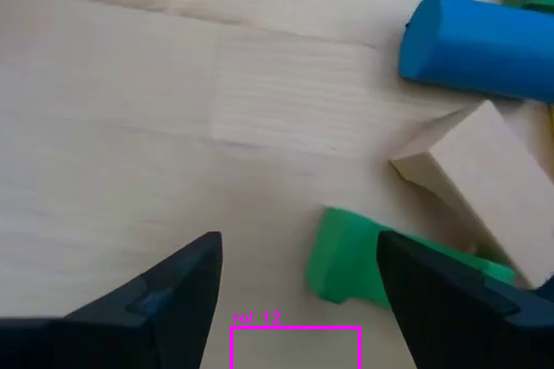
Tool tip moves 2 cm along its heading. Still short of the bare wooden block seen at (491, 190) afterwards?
No
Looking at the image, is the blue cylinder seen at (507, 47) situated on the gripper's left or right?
Right
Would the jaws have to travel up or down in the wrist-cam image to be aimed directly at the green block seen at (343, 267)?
Down
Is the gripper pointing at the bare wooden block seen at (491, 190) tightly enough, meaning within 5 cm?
No
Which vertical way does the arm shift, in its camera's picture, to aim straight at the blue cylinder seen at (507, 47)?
Up
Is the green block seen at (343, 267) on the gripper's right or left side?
Right
